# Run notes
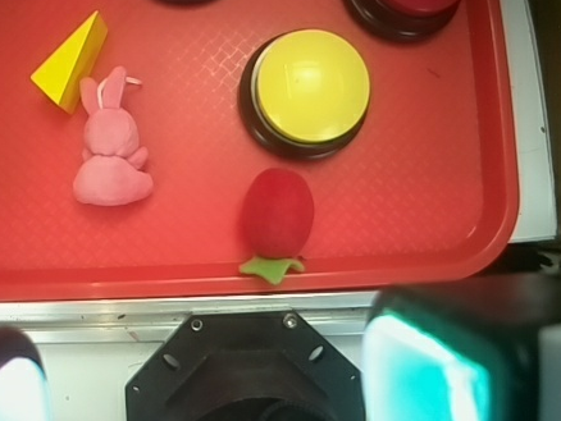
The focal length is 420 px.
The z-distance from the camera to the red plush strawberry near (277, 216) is 25 centimeters.
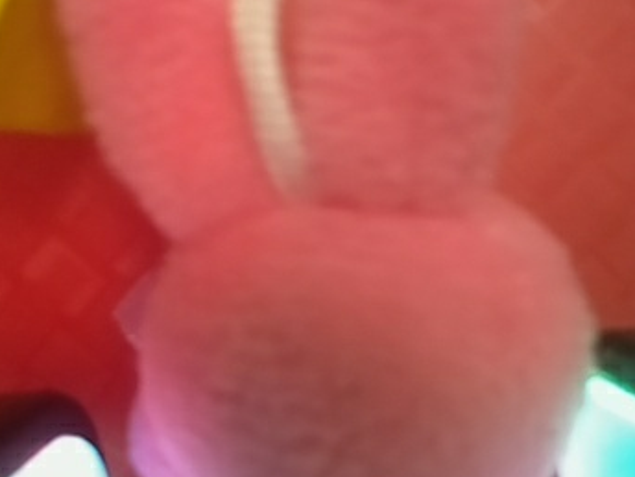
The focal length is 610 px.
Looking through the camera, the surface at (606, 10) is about 7 centimeters away.
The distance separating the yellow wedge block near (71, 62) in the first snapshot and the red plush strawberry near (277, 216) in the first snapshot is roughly 16 centimeters.
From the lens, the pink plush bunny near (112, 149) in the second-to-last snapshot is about 24 centimeters away.
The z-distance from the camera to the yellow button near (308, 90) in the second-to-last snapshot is 26 centimeters.
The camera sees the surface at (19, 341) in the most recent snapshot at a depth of 7 centimeters.
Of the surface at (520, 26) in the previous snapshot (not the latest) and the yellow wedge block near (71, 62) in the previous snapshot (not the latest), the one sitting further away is the surface at (520, 26) in the previous snapshot (not the latest).
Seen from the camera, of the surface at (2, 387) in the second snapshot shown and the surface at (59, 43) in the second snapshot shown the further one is the surface at (2, 387) in the second snapshot shown.
